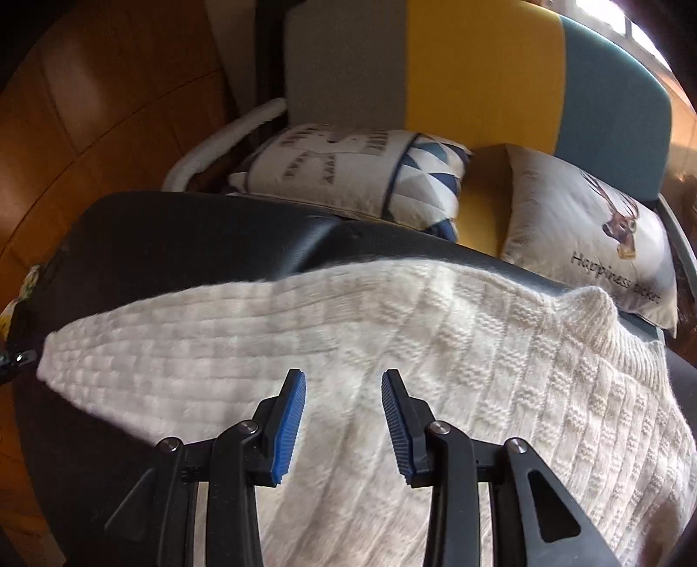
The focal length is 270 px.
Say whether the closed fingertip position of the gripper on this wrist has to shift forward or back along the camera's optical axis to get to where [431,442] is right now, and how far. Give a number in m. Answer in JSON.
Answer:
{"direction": "back", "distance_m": 0.055}

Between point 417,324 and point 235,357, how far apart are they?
0.12 m

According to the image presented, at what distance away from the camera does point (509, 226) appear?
42.0 centimetres

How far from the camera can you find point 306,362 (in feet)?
0.54

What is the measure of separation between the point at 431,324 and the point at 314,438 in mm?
100

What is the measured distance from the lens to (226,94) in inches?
34.78

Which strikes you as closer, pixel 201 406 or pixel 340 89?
pixel 201 406

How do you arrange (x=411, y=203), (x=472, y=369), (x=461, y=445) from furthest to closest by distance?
1. (x=411, y=203)
2. (x=472, y=369)
3. (x=461, y=445)

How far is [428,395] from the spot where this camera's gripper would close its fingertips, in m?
0.05

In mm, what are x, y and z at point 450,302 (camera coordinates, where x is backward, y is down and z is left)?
(-169, -2, -72)

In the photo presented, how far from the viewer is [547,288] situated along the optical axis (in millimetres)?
174

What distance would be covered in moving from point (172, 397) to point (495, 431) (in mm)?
215

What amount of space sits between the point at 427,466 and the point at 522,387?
104 mm

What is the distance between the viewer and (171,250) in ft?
0.85

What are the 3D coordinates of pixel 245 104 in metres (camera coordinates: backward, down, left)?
(-0.907, -0.914, 0.439)

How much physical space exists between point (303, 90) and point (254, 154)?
28.8cm

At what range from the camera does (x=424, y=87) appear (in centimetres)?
45.3

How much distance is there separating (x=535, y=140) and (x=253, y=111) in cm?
73.7

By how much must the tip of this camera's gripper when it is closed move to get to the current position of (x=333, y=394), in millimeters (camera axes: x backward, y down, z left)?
(-23, 16, 6)

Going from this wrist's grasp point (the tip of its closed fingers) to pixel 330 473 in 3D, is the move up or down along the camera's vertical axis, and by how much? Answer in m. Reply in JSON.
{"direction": "down", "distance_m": 0.054}

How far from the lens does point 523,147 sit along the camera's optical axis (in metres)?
0.42

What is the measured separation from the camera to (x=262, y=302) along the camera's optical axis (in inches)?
7.65

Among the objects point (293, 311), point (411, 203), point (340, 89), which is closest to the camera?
point (293, 311)

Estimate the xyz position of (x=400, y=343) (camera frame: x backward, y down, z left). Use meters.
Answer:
(-0.165, 0.024, -0.036)

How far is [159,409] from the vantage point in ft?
0.51

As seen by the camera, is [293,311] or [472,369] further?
[293,311]
